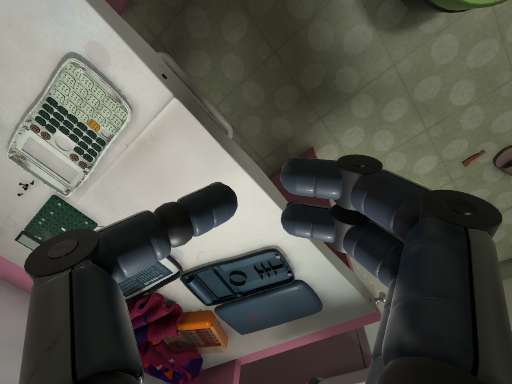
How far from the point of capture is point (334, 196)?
95 mm

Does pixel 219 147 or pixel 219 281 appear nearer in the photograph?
pixel 219 147

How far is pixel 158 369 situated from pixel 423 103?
3.559 ft

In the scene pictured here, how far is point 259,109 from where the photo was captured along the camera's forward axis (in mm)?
924

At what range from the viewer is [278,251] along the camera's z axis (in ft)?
1.077

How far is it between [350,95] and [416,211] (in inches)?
36.21

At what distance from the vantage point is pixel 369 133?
3.094ft

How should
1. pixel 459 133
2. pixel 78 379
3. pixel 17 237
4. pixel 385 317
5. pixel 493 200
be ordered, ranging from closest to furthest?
pixel 78 379, pixel 385 317, pixel 17 237, pixel 459 133, pixel 493 200

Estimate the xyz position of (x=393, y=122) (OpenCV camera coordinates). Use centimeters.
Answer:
(50.2, -25.4, 91.5)

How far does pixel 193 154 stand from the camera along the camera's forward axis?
0.874ft

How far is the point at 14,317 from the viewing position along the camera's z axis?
40.6cm

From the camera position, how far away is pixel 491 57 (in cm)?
78.6

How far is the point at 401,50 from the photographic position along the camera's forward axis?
793 millimetres

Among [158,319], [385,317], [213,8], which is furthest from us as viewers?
[213,8]

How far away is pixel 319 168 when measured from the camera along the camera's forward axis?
0.094 m

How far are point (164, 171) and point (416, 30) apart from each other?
35.25 inches

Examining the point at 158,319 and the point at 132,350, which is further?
the point at 158,319

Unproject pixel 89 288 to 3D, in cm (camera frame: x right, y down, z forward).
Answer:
(-4.3, 2.5, 6.5)

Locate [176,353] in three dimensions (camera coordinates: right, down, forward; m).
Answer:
(-0.139, 0.283, 0.438)

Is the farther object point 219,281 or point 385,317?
point 219,281

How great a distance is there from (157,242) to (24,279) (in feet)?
1.614

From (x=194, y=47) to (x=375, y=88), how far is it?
0.626 m

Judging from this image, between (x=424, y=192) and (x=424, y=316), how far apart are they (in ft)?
0.139
